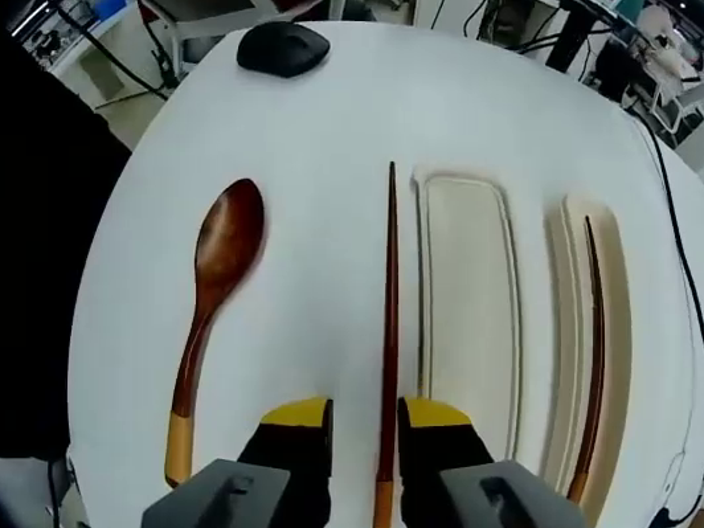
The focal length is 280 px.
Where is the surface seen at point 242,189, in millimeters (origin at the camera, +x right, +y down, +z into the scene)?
(-59, -40, 140)

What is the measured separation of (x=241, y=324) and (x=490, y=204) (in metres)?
0.156

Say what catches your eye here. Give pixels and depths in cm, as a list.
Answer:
- cutlery case (465, 310): 13.2 cm
- white worktop (318, 125): 17.5 cm
- wooden spoon (209, 310): 13.1 cm
- dark chopstick (387, 363): 12.6 cm

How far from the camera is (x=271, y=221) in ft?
0.499

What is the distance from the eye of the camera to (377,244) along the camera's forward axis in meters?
0.145

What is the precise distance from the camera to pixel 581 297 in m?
0.114

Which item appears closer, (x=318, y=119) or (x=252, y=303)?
(x=252, y=303)

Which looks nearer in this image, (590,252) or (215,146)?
(590,252)

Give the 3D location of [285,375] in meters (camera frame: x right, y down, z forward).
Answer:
(-0.033, 0.054, 0.126)

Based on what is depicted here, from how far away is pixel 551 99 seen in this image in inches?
7.51

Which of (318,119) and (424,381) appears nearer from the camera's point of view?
(424,381)

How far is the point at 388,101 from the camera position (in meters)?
0.182

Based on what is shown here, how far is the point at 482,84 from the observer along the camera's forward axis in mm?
192

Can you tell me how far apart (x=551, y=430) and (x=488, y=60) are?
0.325 metres

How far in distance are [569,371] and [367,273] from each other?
5.01 inches

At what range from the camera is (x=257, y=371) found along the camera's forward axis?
0.415 ft

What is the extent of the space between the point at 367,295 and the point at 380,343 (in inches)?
0.95

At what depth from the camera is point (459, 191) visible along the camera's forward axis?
6.08 inches
